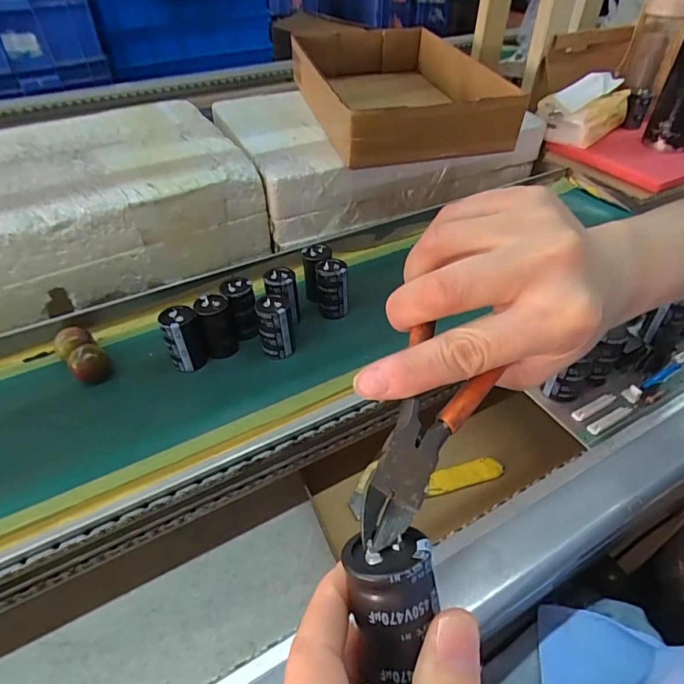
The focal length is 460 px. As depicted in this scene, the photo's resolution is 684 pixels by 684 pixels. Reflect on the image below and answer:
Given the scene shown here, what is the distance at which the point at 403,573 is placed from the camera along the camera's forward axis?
13.8 cm

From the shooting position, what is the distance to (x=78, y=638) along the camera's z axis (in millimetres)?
349

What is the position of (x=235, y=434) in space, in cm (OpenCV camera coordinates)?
(-8.0, 6.9, 34.3)

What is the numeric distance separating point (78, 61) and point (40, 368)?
5.039 ft

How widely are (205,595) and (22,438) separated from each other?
18.6 centimetres

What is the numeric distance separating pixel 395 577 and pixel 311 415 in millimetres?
229

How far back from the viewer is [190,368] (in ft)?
1.318

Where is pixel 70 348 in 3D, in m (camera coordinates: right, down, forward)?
(-0.237, 0.005, 0.400)

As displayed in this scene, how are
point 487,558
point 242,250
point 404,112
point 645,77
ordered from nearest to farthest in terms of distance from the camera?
point 487,558 → point 404,112 → point 242,250 → point 645,77

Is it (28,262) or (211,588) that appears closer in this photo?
(211,588)

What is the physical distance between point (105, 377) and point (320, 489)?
21.6cm

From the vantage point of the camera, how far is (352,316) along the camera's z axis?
0.458 metres

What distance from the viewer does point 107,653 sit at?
34.1 cm

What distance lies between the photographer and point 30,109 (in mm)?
1007

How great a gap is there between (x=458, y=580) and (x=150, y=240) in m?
0.483

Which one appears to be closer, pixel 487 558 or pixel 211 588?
pixel 487 558

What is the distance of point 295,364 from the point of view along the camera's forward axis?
400 mm

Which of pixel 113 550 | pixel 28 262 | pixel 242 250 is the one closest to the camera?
pixel 113 550

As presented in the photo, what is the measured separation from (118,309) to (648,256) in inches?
17.09

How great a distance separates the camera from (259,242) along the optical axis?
63.2 centimetres

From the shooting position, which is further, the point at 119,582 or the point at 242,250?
the point at 242,250

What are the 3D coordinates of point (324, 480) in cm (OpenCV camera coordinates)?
(-1.6, 13.0, 43.1)

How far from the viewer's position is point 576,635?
37.1cm
